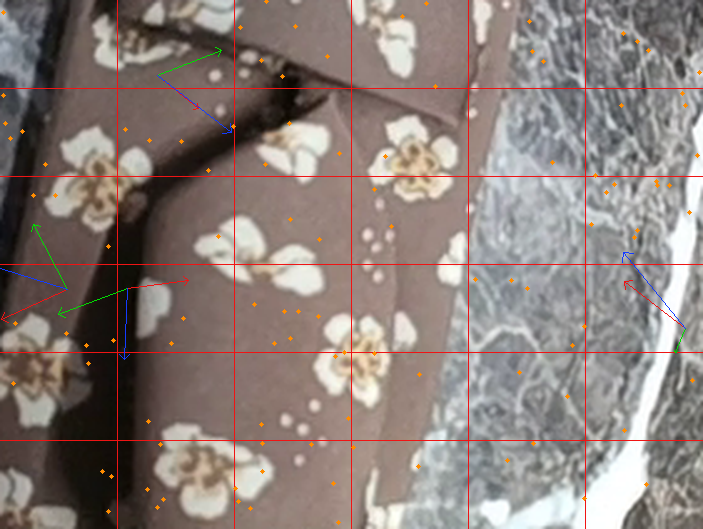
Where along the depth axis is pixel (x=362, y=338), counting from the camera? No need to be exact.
Close to 3 inches.

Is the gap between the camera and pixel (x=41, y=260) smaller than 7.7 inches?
yes

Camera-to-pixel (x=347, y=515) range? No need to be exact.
Roughly 3 inches.

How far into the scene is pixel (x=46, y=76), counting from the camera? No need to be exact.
Looks like 3 inches.

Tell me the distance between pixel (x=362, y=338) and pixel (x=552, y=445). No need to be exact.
That's roughly 2 inches.

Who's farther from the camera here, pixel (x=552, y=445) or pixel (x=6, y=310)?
I'd go with pixel (x=552, y=445).

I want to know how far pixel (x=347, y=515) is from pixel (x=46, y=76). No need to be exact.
I get 2 inches.

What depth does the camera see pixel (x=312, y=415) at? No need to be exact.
Estimated at 3 inches.

